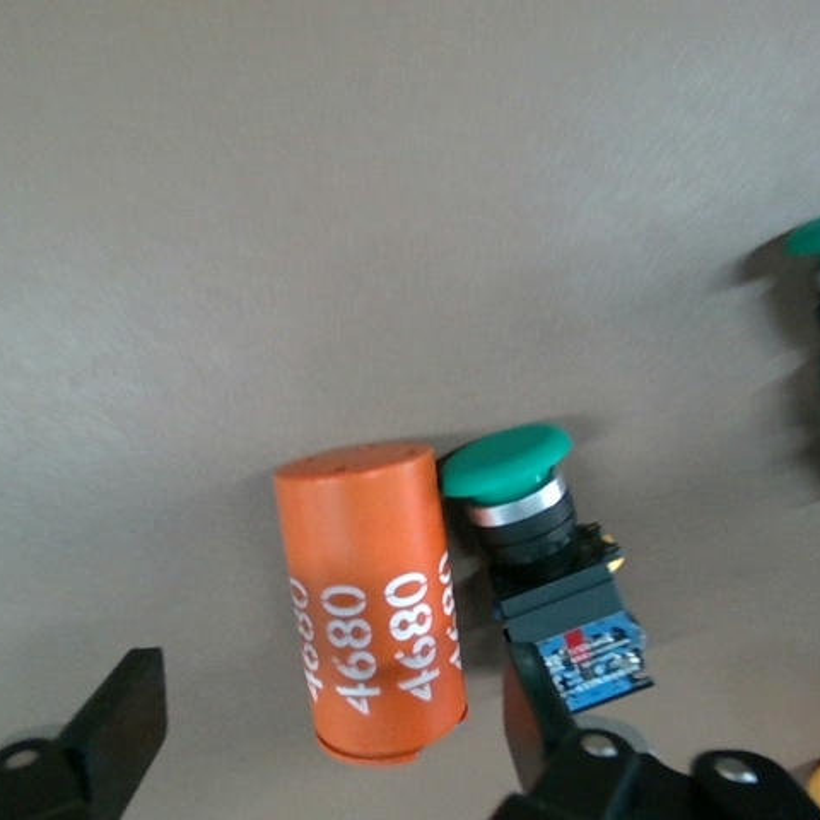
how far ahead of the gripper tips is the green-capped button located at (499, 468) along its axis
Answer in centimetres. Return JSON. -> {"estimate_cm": 2}
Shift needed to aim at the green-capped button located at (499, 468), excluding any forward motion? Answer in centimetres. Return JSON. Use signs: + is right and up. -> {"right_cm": 4, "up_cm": 5}
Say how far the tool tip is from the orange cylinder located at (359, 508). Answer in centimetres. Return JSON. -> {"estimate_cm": 4}
